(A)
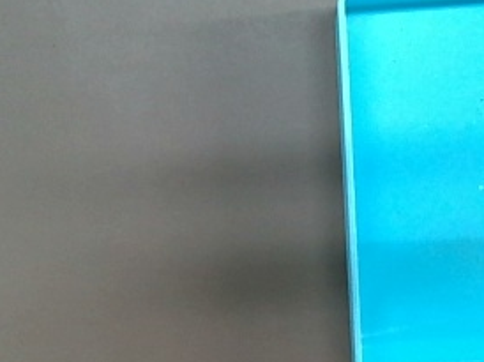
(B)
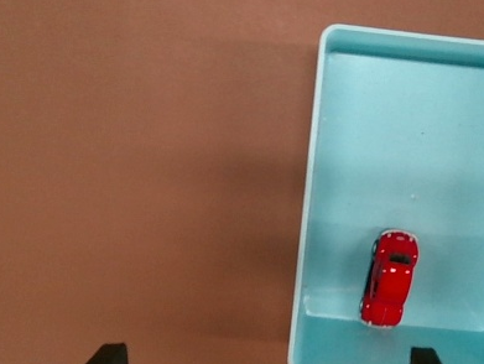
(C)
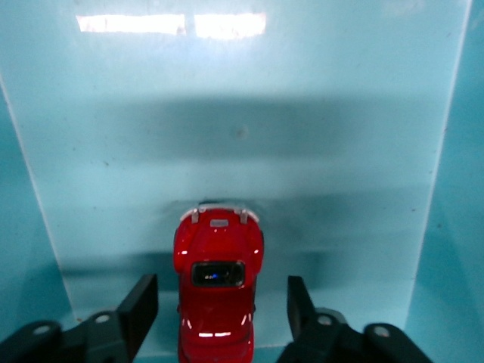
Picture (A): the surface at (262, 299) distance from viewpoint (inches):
22
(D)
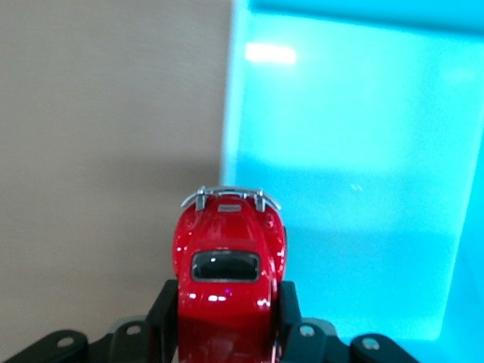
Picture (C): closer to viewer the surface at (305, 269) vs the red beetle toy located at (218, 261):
red beetle toy located at (218, 261)
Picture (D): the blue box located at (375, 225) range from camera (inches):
13
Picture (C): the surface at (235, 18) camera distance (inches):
5
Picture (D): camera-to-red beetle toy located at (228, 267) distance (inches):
5
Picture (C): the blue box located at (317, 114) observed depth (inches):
6
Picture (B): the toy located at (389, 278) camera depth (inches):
19
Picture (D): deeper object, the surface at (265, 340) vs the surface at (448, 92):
surface at (448, 92)
